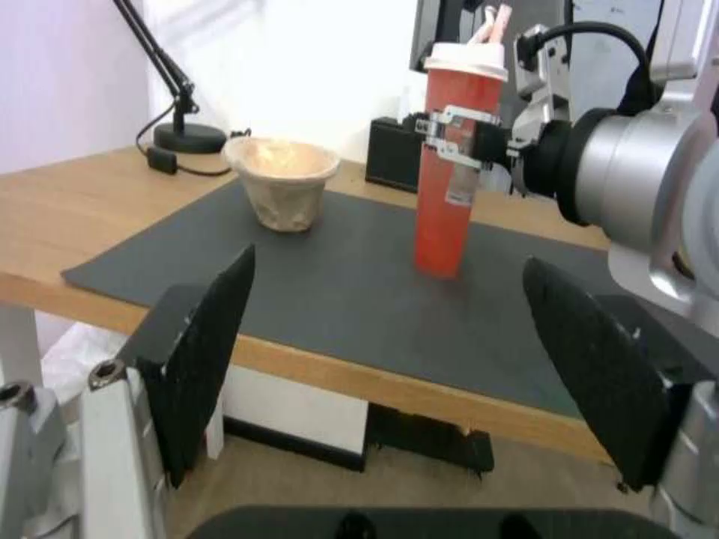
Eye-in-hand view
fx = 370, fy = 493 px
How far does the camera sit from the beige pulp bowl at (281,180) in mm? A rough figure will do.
402 millimetres
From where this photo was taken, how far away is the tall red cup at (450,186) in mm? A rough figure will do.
393 millimetres
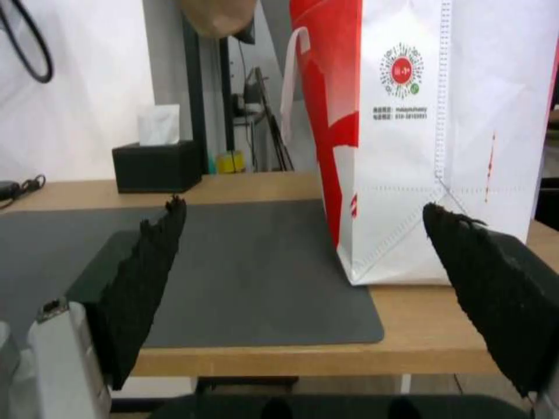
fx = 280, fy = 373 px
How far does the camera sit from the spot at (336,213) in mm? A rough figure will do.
378 millimetres
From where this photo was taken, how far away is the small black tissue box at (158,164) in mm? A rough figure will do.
755 millimetres
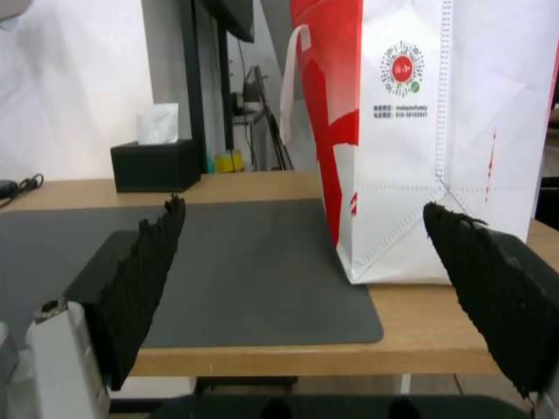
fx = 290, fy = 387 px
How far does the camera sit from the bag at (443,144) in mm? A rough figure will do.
321 millimetres
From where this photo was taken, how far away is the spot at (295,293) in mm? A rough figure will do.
376 millimetres
